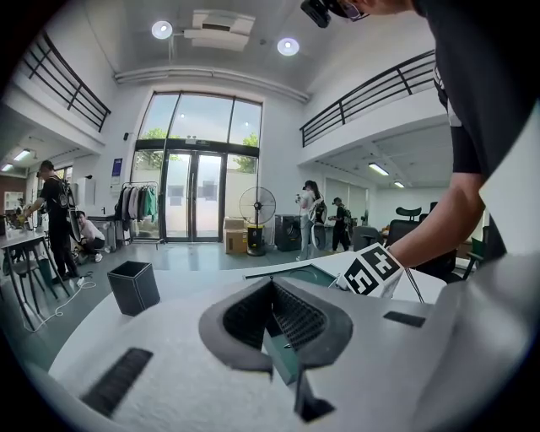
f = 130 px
Ranking pixel x=182, y=175 and pixel x=276, y=120 by distance from the camera, which comes out farther?
=> pixel x=276, y=120
pixel x=177, y=110 vs pixel x=372, y=207, which is further away
=> pixel x=372, y=207
Estimate the distance from the camera to pixel x=306, y=251.
=> roughly 2.52m
Estimate the distance from the camera to pixel x=366, y=176.
=> roughly 4.91m
In this picture, how far from the camera is pixel x=191, y=248?
=> roughly 2.81m
